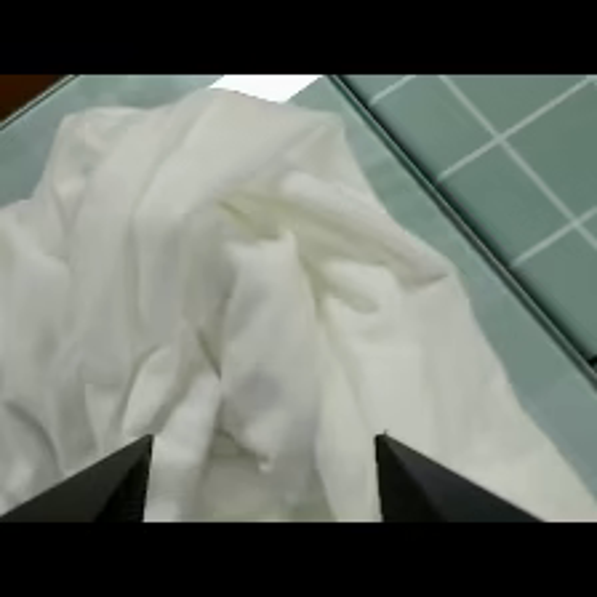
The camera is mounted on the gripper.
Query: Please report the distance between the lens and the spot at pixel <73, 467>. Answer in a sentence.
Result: I'd say 0.272 m.
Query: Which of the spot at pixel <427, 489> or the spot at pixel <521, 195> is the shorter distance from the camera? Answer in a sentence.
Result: The spot at pixel <427, 489> is closer.
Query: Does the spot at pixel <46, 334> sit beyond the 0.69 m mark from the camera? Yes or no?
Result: No.
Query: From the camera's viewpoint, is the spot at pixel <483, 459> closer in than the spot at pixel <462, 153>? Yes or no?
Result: Yes.
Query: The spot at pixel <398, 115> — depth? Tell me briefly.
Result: About 0.313 m from the camera.
